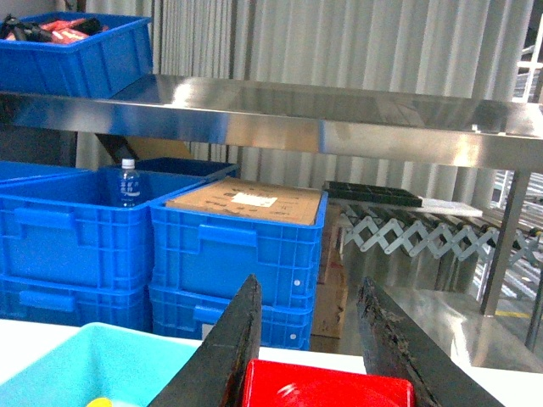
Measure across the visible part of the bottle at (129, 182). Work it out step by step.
Real span: about 5.3 cm
Opposite edges: (118, 183), (139, 182)
Span in the image = sqrt((139 - 118)^2 + (183 - 182)^2) = 21 px
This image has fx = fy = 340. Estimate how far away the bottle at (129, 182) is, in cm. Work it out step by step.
Depth = focal length * real span / span in the image = 340 * 5.3 / 21 = 85.8 cm
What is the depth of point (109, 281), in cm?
61.9
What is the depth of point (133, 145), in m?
1.444
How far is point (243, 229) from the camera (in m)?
0.591
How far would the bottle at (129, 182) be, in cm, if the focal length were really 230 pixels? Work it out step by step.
Depth = focal length * real span / span in the image = 230 * 5.3 / 21 = 58.0 cm
